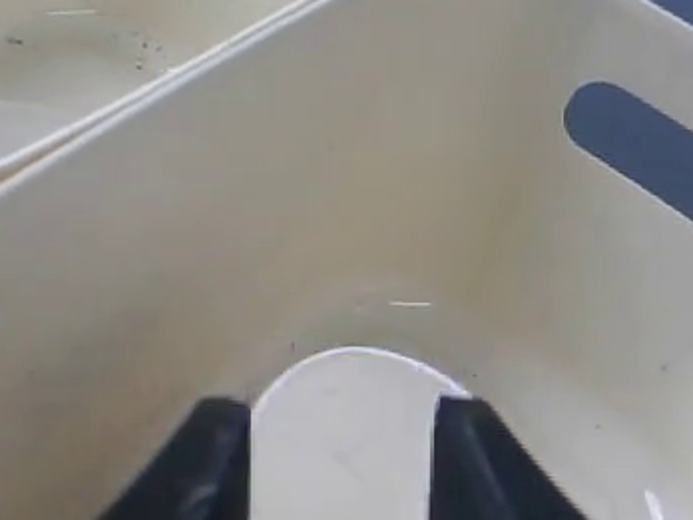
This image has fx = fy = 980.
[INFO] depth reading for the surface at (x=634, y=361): 33.3 cm
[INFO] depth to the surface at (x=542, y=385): 35.4 cm
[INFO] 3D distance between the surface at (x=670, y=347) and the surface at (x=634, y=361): 1.5 cm
